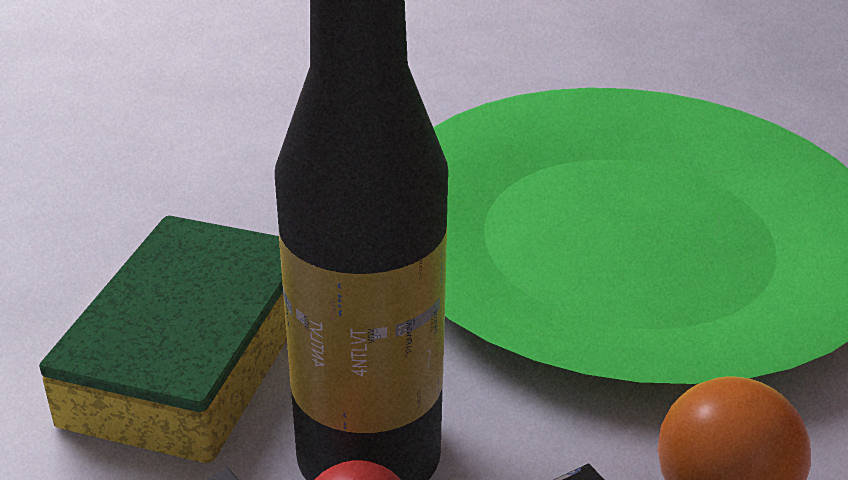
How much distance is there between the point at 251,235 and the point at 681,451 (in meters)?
0.23

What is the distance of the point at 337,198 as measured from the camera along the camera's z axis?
14.73 inches

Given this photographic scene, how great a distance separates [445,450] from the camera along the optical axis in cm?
48.0

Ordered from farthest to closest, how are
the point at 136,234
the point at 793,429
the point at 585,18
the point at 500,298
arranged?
the point at 585,18 → the point at 136,234 → the point at 500,298 → the point at 793,429

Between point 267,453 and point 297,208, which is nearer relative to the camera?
point 297,208

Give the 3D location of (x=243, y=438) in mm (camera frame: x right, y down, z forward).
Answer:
(-76, 83, 485)

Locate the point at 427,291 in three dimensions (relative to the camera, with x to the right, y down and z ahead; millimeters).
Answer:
(1, 18, 407)

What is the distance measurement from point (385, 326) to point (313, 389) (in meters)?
0.04

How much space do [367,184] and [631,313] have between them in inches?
8.55

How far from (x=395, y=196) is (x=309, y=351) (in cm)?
7.6

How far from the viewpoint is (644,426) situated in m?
0.49

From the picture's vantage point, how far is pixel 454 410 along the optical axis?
0.50 meters

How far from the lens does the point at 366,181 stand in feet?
1.22

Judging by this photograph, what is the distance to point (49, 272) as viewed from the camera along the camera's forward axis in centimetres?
57.6

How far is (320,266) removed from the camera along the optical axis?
0.39 meters

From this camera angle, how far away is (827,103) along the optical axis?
724mm

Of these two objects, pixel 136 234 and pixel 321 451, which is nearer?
pixel 321 451

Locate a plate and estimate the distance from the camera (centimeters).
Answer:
[644,235], 60.0 centimeters
